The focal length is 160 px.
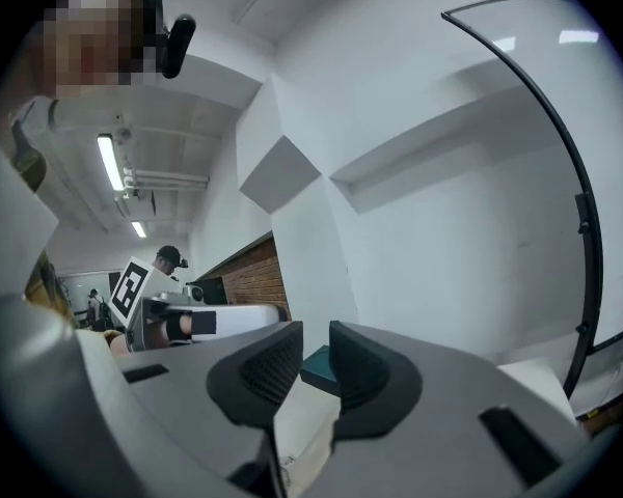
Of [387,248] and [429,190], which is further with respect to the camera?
[387,248]

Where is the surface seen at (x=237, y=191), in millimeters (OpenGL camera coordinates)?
(-684, 528, -1319)

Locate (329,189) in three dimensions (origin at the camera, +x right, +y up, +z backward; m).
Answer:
(0.068, 0.224, -0.564)

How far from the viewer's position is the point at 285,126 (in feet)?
1.578

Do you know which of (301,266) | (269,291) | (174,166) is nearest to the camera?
(301,266)

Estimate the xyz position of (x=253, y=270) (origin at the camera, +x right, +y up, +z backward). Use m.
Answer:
(-0.558, -0.207, -1.468)

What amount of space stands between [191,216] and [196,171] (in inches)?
76.90

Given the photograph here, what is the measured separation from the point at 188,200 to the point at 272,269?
11.583 feet

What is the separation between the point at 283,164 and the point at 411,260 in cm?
61.3

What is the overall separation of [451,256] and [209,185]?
116.52 inches

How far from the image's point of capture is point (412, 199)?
502 millimetres

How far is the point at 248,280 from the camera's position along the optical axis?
157.8 centimetres

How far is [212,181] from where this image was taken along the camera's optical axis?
2026mm

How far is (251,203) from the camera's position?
1.113 meters

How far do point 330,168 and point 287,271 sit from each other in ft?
1.640

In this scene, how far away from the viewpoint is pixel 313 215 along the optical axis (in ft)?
2.003

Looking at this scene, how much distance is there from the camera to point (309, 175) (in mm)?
580

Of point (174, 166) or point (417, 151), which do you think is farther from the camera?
point (174, 166)

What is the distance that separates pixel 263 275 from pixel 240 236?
0.399 metres

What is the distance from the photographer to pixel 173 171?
2.029 meters

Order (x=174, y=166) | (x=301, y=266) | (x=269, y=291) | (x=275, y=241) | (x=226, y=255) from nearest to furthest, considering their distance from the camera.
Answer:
1. (x=301, y=266)
2. (x=275, y=241)
3. (x=269, y=291)
4. (x=226, y=255)
5. (x=174, y=166)

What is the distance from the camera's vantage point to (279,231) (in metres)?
0.775

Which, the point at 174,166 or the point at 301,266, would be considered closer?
the point at 301,266
